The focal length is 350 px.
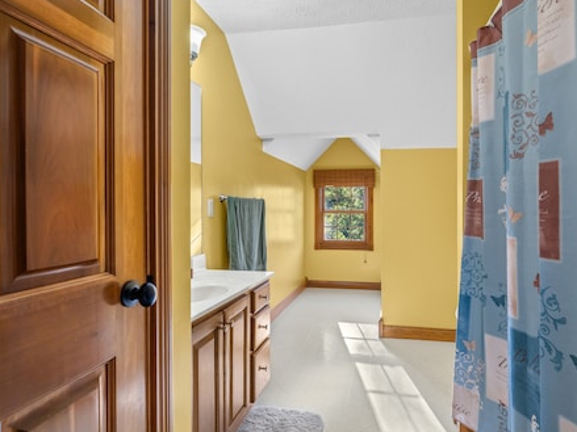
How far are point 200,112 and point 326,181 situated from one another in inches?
122

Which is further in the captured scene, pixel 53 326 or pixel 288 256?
pixel 288 256

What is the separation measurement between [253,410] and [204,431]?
63 cm

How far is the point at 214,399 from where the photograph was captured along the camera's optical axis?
1.58 meters

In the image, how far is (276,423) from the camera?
1918 millimetres

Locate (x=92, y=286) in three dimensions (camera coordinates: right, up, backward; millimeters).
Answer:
(-412, -151, -806)

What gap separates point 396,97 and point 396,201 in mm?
934

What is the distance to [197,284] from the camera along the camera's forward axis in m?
1.97

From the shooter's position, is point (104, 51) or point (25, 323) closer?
point (25, 323)

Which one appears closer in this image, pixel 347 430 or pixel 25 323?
pixel 25 323

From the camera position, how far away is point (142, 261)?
0.96 meters

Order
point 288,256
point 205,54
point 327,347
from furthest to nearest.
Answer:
point 288,256 → point 327,347 → point 205,54

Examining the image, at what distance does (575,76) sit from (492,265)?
2.59 ft

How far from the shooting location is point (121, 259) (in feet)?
2.92

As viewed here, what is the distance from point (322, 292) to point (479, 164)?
12.5ft

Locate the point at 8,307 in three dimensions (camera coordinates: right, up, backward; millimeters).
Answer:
(-458, -152, -641)

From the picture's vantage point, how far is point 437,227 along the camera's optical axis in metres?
3.10

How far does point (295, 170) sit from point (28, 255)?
4.29 metres

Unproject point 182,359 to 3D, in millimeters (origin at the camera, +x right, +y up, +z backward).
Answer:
(-354, -489, -1255)

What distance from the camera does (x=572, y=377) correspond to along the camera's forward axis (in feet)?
2.58

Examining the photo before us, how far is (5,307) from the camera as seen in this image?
2.09 feet

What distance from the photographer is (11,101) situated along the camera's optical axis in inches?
25.8

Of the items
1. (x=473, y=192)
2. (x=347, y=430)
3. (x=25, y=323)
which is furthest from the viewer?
(x=347, y=430)
